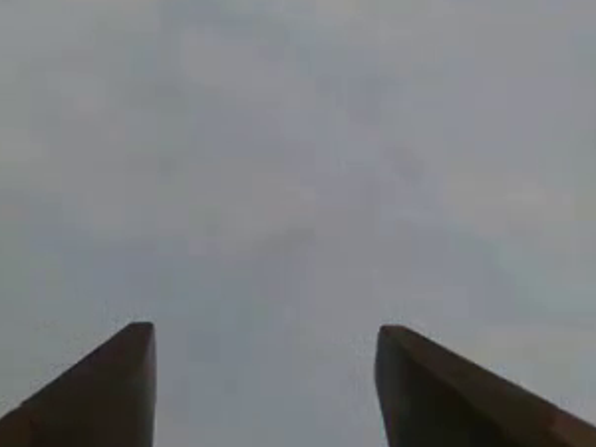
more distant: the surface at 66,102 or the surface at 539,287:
surface at 539,287
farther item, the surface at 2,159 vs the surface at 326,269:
surface at 326,269
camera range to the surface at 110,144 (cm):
14.4
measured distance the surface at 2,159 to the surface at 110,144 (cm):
2.4
